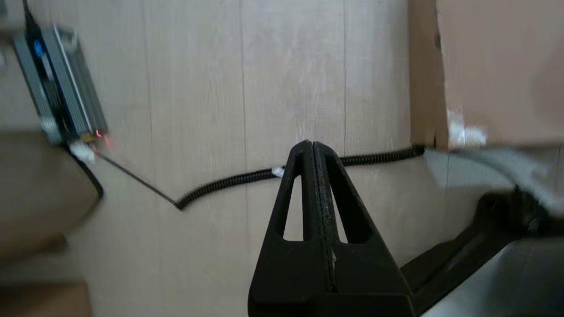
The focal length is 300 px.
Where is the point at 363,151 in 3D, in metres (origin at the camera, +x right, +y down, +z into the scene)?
(0.171, -0.015, 0.620)

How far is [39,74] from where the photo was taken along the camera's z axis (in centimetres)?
61.1

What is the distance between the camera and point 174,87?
0.644m

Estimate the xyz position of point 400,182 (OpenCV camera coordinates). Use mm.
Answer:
(249, 50, 618)

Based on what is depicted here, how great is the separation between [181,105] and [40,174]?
1.008 ft

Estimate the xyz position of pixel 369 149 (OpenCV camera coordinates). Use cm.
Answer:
(18.1, -1.9, 61.8)

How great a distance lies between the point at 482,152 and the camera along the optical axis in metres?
0.588

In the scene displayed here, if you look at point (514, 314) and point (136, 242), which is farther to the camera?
point (136, 242)

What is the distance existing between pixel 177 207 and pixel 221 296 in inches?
9.25

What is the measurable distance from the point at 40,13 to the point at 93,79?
0.173 meters

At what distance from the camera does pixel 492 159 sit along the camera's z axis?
591 mm

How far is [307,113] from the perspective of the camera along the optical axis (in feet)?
2.047

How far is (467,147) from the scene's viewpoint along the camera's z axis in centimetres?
42.7

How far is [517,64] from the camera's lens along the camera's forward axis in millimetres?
427

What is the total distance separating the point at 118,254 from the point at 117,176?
0.191m

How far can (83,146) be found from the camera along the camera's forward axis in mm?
662

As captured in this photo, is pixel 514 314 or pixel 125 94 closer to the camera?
pixel 514 314

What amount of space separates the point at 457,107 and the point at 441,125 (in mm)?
33

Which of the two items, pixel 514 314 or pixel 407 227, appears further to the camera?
pixel 407 227

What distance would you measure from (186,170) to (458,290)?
21.63 inches

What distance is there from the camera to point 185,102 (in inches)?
25.46
